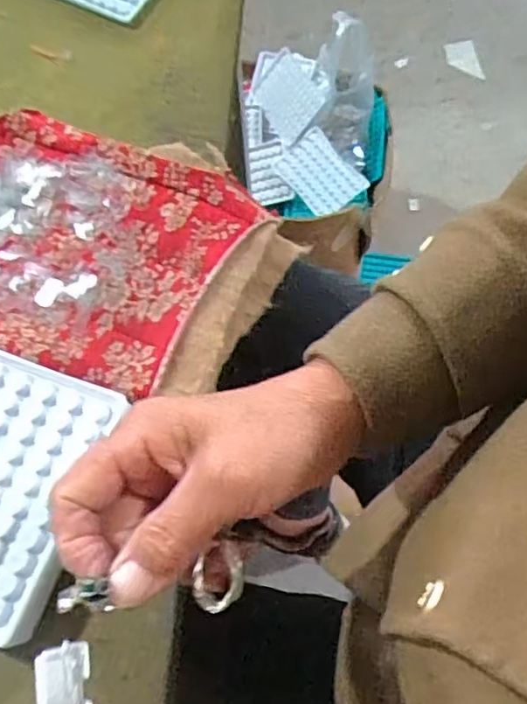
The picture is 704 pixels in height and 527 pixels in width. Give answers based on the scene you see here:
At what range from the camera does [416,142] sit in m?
1.311

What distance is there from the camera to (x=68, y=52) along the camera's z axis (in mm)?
466

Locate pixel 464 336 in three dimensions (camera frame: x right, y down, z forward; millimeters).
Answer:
(87, -7, 263)

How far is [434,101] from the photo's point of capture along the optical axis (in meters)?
1.344

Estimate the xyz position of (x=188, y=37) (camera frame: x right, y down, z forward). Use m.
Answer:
(-0.059, -0.249, 0.486)

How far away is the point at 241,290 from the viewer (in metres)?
0.380

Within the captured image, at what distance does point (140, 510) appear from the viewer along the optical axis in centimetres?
25.6

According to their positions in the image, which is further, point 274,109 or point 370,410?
point 274,109

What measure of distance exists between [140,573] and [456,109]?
136.1 cm

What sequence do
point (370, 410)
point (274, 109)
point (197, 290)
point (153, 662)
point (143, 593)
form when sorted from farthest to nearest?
point (274, 109) > point (197, 290) > point (153, 662) > point (370, 410) > point (143, 593)

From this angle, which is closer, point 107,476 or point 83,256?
point 107,476

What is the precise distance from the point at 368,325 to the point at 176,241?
0.542 feet

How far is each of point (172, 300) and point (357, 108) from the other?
674mm

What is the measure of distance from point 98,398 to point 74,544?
0.387 ft

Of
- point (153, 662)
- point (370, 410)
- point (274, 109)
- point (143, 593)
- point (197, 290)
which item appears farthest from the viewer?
point (274, 109)

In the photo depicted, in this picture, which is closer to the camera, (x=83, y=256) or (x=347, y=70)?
(x=83, y=256)

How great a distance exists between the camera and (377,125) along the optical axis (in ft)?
3.104

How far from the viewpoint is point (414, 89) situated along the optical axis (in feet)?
4.424

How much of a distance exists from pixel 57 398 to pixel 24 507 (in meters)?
0.058

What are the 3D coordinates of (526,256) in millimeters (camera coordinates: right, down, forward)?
(123, -45, 281)

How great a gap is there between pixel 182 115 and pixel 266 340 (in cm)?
18.0

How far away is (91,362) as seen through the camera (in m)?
0.357

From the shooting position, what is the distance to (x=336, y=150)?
3.038 feet
